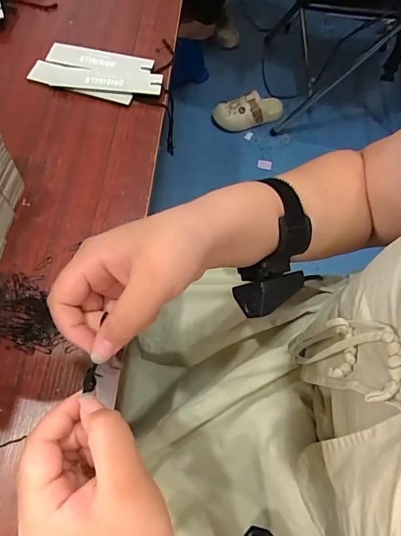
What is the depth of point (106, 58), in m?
0.476
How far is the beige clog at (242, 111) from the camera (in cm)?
136.2
